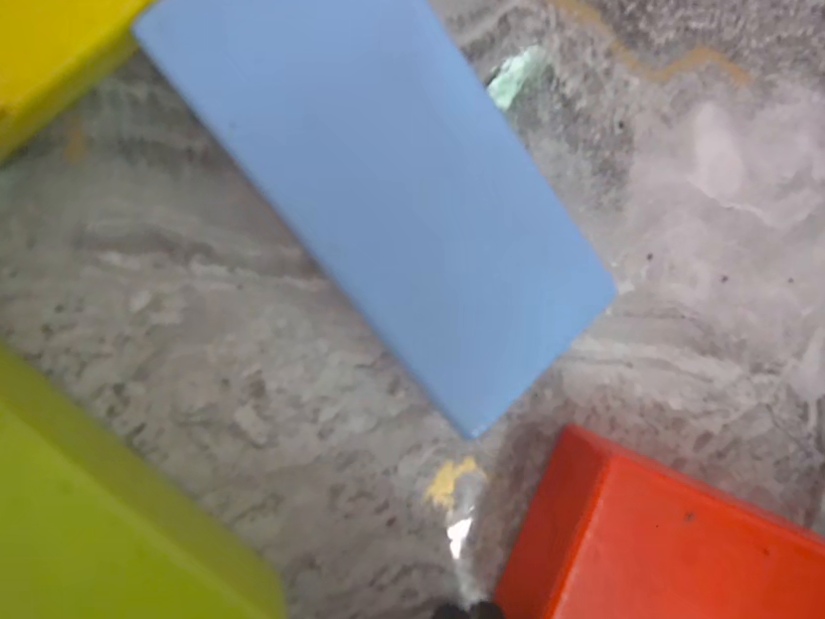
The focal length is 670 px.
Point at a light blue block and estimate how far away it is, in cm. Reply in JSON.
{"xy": [300, 44], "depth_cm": 7.5}
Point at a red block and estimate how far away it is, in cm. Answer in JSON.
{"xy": [665, 590], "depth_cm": 9.8}
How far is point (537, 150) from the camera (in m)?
0.10
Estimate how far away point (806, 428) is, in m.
0.12
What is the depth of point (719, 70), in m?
0.11
